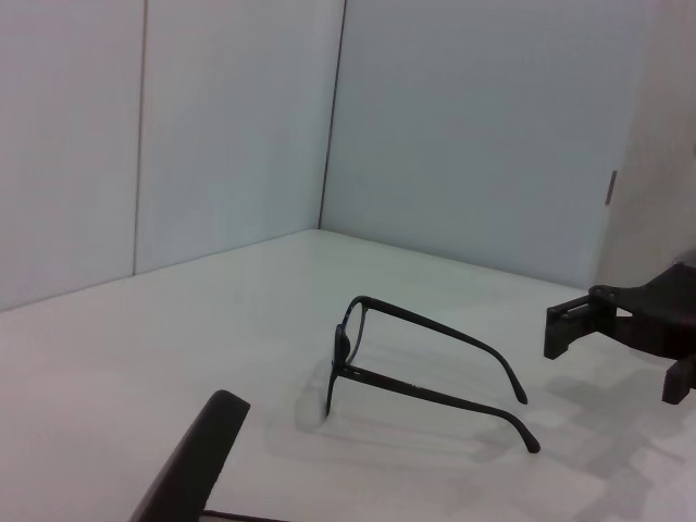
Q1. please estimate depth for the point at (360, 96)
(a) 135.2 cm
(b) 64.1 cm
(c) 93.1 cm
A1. (c) 93.1 cm

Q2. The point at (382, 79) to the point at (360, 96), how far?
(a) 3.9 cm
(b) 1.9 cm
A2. (a) 3.9 cm

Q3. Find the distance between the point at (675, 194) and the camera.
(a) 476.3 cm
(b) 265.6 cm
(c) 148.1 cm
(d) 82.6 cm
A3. (d) 82.6 cm

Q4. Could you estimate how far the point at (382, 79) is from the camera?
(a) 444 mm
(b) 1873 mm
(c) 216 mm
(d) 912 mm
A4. (d) 912 mm

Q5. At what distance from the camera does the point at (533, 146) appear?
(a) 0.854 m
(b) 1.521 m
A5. (a) 0.854 m

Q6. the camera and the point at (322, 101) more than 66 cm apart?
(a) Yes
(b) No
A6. (a) Yes

